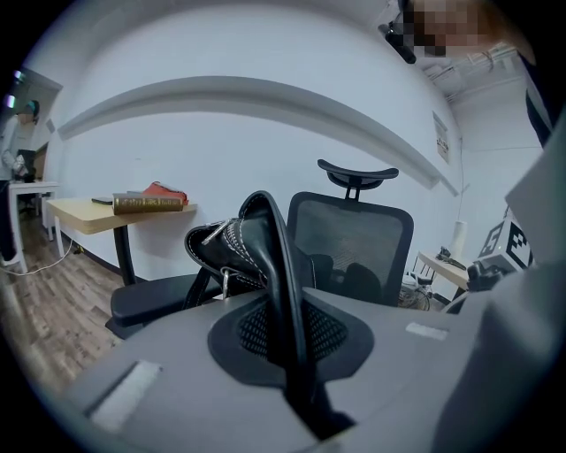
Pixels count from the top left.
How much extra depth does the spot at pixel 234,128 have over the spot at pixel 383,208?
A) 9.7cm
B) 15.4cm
B)
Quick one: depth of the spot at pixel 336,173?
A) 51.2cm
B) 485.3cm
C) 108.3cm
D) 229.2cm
A)
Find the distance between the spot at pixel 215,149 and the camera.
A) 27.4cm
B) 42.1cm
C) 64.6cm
C)
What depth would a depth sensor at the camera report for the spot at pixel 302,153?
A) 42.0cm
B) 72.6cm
B)
